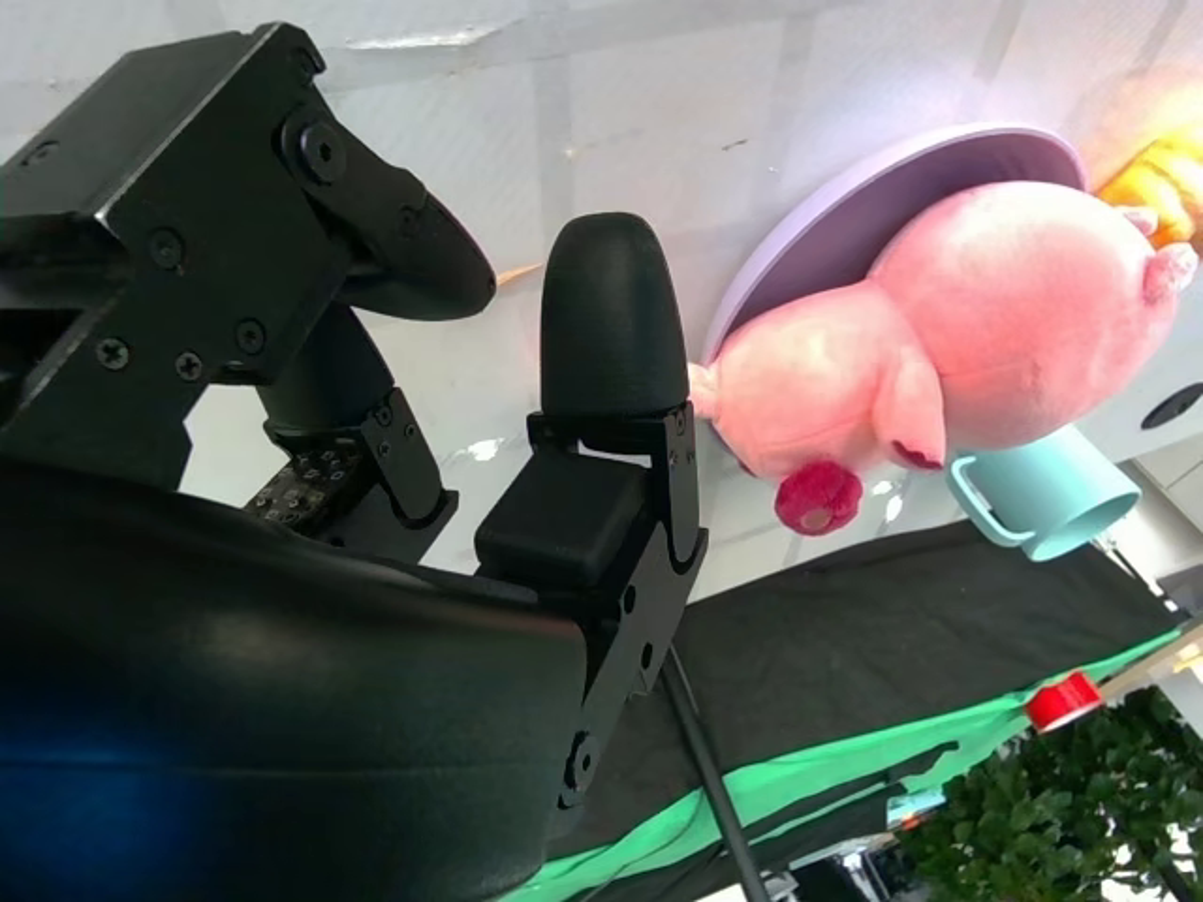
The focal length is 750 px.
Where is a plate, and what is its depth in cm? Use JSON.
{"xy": [884, 188], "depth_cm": 29.9}
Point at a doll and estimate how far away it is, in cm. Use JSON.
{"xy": [940, 339], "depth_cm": 28.1}
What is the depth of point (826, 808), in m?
1.198
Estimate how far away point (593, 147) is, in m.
0.248
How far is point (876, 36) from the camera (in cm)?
25.7
